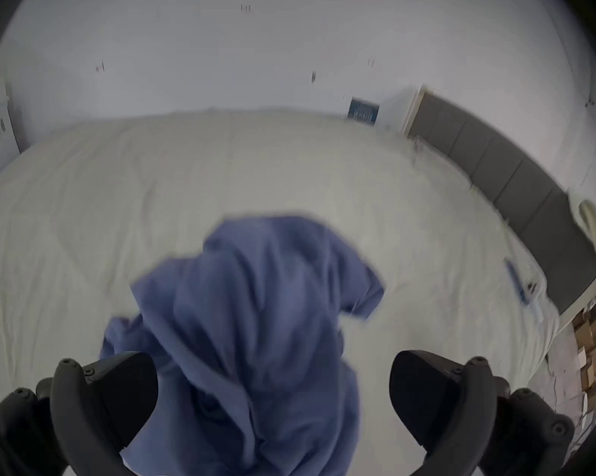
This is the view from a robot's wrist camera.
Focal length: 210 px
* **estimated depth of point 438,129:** 815 mm
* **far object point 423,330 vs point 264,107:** point 264,107
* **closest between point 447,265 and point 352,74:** point 447,265
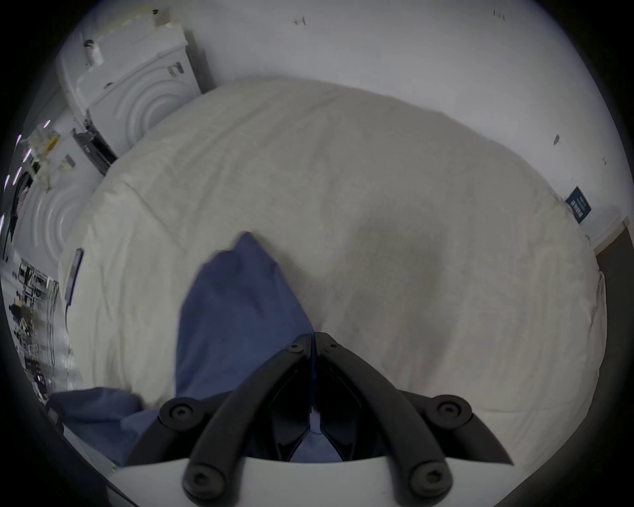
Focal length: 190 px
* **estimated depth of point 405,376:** 149 mm
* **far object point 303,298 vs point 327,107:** point 327,107
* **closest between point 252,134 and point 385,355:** point 385,355
